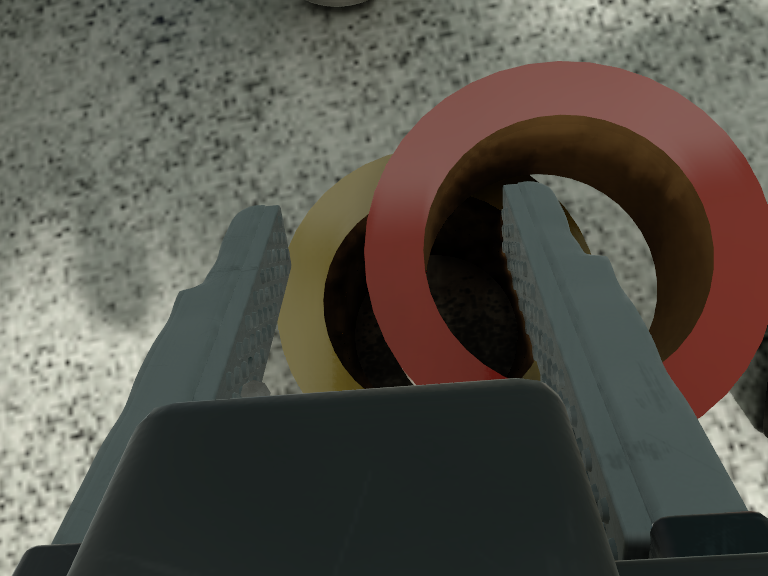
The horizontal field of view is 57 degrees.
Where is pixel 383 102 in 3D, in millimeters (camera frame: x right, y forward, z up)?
(0, 353, 93)

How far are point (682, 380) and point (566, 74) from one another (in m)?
0.088

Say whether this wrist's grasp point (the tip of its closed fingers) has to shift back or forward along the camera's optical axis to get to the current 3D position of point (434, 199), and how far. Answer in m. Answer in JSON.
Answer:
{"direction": "forward", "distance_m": 0.027}

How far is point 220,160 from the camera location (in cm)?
35.4

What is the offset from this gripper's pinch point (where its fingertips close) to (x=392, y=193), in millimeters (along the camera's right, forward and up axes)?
(0, 26, 11)

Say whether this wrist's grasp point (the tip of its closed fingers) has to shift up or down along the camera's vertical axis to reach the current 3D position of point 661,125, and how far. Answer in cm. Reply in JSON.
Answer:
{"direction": "up", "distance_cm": 3.0}

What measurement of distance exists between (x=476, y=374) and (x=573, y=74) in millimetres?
88

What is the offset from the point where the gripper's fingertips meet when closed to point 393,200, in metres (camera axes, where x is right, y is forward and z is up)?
(0.000, 0.025, 0.009)

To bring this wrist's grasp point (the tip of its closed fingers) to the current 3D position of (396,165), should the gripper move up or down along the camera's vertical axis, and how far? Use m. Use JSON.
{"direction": "up", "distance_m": 0.019}

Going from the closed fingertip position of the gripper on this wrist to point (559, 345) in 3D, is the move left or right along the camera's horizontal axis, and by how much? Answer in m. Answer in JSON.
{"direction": "right", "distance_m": 0.024}

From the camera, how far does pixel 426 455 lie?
4.5cm

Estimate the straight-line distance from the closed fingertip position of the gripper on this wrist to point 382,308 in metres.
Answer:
0.028

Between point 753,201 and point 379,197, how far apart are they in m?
0.099

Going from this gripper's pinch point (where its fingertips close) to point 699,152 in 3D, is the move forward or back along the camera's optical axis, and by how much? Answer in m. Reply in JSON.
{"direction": "forward", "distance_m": 0.022}

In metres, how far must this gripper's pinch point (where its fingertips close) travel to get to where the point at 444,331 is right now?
0.034

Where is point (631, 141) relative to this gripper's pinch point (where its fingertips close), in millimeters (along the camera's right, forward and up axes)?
(67, 29, 26)

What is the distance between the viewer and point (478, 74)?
35.2 centimetres

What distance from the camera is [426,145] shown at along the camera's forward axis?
0.641 ft

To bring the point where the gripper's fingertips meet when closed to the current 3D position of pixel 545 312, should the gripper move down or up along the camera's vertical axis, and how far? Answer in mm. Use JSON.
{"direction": "down", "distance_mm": 19}

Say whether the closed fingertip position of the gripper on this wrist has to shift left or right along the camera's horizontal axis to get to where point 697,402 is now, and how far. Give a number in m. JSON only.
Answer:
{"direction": "right", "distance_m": 0.077}
